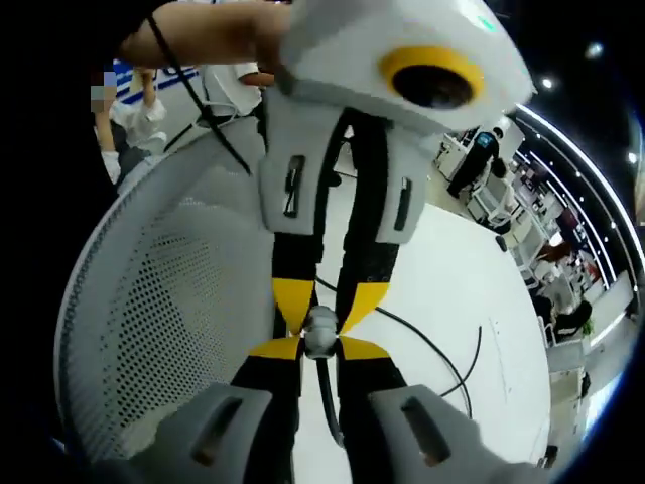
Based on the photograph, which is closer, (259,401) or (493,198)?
(259,401)

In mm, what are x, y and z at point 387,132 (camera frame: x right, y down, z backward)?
(28, -48, -80)

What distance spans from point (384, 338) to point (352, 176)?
0.470 m

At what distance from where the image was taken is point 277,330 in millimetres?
295

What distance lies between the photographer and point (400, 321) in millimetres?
354

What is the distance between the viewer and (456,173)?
3025 millimetres

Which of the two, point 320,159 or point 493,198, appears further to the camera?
point 493,198

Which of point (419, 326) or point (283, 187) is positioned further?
point (419, 326)

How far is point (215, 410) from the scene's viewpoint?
0.139ft

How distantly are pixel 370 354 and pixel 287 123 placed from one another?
0.337ft

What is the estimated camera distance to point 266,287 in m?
0.321

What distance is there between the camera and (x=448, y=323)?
1.287 feet

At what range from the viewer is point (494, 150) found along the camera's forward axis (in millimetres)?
2220

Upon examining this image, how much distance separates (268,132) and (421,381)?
408 mm

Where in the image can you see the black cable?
(325, 398)

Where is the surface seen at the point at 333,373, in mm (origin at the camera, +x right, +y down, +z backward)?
(15, 184, -264)

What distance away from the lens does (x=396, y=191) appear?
9.2 cm

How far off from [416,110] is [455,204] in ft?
11.916
